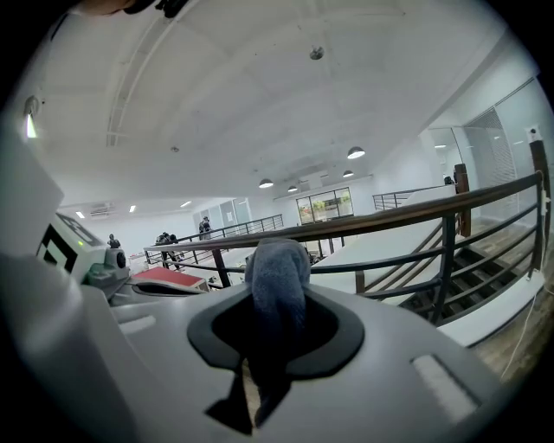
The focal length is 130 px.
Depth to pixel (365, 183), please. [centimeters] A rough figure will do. Approximately 674 cm.
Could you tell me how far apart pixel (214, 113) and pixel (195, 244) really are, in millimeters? Approximately 2586 mm.
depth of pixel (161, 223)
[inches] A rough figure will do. Approximately 220 in.
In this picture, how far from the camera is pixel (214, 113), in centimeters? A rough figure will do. Approximately 201 cm.
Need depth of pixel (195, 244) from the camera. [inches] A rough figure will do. Approximately 39 in.
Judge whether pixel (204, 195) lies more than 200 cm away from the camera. Yes.
